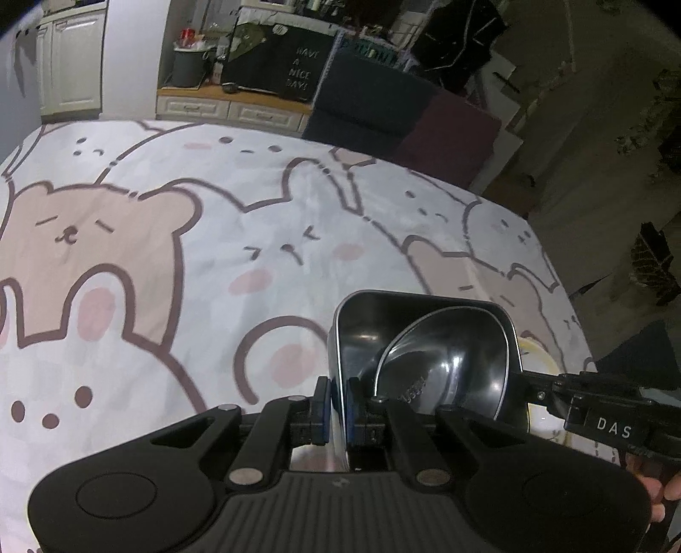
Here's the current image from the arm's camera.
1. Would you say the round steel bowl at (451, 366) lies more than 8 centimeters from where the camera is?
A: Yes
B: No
A
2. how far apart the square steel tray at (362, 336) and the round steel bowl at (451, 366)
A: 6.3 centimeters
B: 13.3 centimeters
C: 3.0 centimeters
A
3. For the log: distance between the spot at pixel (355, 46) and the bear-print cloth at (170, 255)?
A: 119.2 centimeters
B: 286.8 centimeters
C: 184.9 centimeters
C
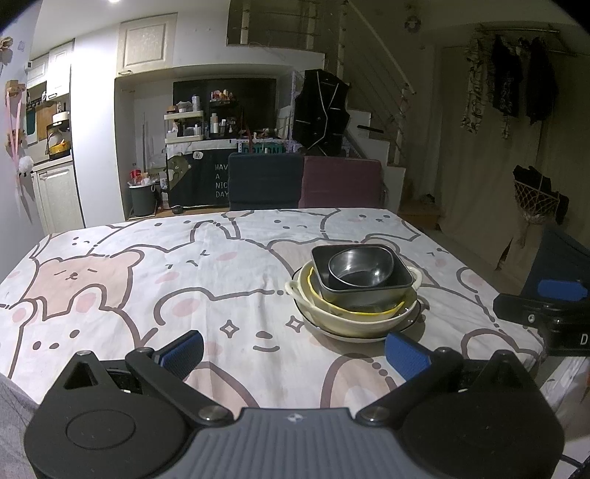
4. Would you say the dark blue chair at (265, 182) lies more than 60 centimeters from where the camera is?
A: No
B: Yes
B
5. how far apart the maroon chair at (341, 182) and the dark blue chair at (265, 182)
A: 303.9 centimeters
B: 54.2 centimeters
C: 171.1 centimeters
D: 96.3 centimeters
D
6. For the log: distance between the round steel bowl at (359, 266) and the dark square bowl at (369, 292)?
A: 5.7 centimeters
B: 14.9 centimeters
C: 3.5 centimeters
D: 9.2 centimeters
D
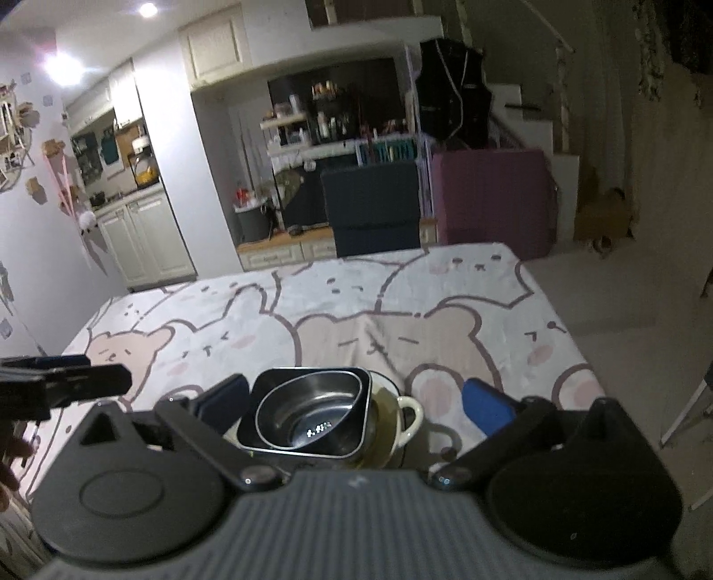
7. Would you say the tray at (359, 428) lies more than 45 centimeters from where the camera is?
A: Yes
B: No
B
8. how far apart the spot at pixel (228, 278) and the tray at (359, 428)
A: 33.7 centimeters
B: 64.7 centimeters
B
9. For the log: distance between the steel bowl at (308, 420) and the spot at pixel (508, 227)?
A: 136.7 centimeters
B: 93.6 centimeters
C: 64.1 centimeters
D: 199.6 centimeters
D
